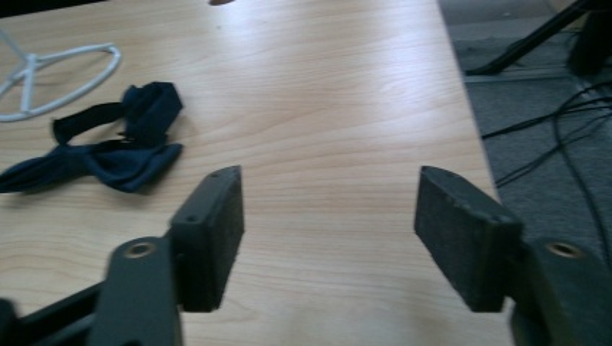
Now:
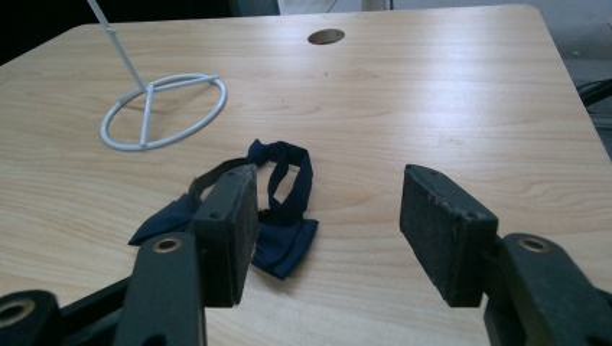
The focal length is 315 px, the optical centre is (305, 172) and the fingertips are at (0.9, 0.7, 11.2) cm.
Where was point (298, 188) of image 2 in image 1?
[155, 113]
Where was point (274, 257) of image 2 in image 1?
[127, 174]
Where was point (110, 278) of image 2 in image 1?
out of view
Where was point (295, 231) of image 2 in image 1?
[153, 152]
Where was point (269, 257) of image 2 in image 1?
[120, 175]
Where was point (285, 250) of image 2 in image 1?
[138, 167]
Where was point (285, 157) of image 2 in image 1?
[153, 93]
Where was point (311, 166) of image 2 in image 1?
[178, 97]
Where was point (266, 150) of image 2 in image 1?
[140, 92]
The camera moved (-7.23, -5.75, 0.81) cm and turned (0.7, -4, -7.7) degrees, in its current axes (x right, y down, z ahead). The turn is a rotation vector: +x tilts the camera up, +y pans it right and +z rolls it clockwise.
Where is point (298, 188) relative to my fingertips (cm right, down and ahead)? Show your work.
Match in image 1: (155, 113)
Lens distortion: small
Without the rotation = (155, 113) rotated by (-0.7, 4, 7.7) degrees = (190, 101)
Shift in x = 190 − 298 = -108 px
Pixels from centre = 190 − 305 = -115 px
Depth = (focal length × move right − pixels from centre × move ahead) ÷ shift = (315 × (-7.23) − (-115) × 0.81) ÷ (-108) = (-2277.45 − (-93.15)) ÷ (-108) = -2184.3 ÷ (-108) = 20.2 cm
Right of the camera = (x − centre x) × depth ÷ focal length = (298 − 305) × 20.2 ÷ 315 = -0.4 cm
Down from the camera = (y − centre y) × depth ÷ focal length = (188 − 172) × 20.2 ÷ 315 = 1.0 cm
From the fingertips = (right, down, depth) − fingertips = (-0.4, 1.0, 20.2) − (0.9, 0.7, 11.2) = (-1.3, 0.3, 9.0) cm
Between the fingers? no
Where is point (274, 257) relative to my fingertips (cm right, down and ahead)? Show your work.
Match in image 1: (127, 174)
Lens distortion: small
Without the rotation = (127, 174) rotated by (-0.7, 4, 7.7) degrees = (156, 156)
Shift in x = 156 − 274 = -118 px
Pixels from centre = 156 − 305 = -149 px
Depth = (focal length × move right − pixels from centre × move ahead) ÷ shift = (315 × (-7.23) − (-149) × 0.81) ÷ (-118) = (-2277.45 − (-120.69)) ÷ (-118) = -2156.76 ÷ (-118) = 18.3 cm
Right of the camera = (x − centre x) × depth ÷ focal length = (274 − 305) × 18.3 ÷ 315 = -1.8 cm
Down from the camera = (y − centre y) × depth ÷ focal length = (257 − 172) × 18.3 ÷ 315 = 4.9 cm
From the fingertips = (right, down, depth) − fingertips = (-1.8, 4.9, 18.3) − (0.9, 0.7, 11.2) = (-2.7, 4.2, 7.1) cm
Between the fingers? no
